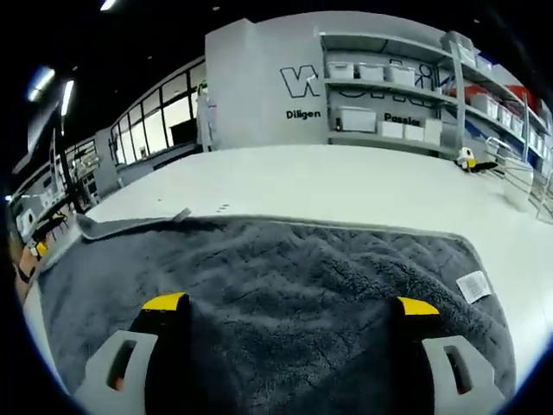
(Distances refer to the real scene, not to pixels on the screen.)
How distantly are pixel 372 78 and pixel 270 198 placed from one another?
197.5 centimetres

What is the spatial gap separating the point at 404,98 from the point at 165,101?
4.776 m

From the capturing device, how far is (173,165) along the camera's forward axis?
0.713m

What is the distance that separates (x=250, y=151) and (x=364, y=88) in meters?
1.985

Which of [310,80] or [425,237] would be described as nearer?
[425,237]

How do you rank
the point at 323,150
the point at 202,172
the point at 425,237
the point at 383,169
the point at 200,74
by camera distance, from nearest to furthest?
the point at 425,237 < the point at 383,169 < the point at 202,172 < the point at 323,150 < the point at 200,74

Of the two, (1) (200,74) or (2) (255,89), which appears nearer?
(2) (255,89)

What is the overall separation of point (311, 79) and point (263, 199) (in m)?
2.379

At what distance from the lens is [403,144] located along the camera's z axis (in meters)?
1.882

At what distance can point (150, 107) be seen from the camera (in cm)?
313.7

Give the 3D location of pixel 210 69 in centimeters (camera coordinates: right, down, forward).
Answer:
(-114.0, -216.4, 186.5)

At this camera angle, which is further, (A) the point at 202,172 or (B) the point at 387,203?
(A) the point at 202,172

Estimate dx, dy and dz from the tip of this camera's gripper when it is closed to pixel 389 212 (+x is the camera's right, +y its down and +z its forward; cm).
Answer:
(13.3, -6.2, 10.6)

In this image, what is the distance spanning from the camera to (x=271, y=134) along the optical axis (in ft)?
7.931

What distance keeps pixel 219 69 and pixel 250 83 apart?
566 millimetres

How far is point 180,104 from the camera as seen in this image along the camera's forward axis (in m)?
2.977

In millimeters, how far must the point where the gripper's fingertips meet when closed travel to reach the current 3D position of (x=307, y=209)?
141

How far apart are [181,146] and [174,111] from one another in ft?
7.110

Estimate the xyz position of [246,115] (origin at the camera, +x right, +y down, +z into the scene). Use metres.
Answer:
(-0.583, -1.433, 2.271)

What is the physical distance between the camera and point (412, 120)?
5.696ft

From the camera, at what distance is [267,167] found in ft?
1.497

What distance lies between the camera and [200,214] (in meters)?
0.258

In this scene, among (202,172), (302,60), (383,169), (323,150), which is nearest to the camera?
(383,169)

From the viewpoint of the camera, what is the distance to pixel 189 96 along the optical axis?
9.299ft

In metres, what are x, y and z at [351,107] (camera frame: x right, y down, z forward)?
(0.682, -1.176, 1.645)

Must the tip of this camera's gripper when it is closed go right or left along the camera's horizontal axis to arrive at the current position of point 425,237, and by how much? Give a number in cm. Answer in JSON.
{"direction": "right", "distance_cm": 15.7}
